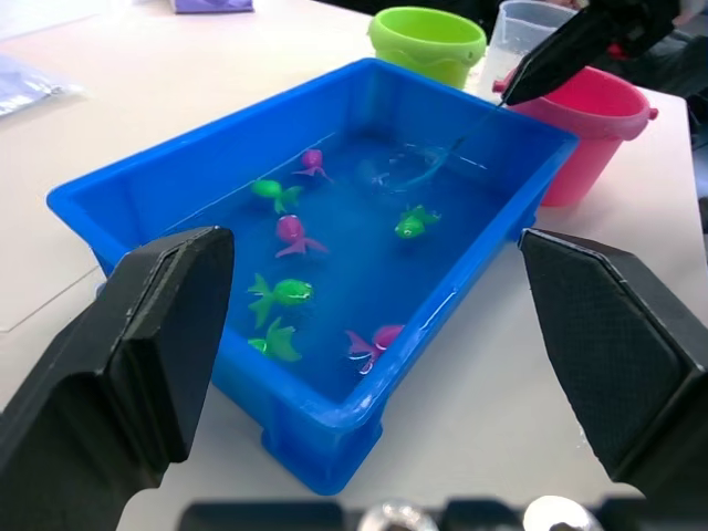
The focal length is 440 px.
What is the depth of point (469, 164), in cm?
35.0
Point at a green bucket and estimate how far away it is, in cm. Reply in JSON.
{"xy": [428, 52], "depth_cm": 37.4}
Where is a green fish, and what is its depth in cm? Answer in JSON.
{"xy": [267, 188], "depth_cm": 31.0}
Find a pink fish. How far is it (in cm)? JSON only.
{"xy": [289, 229], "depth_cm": 28.2}
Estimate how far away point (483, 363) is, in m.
0.244
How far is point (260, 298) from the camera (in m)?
0.249
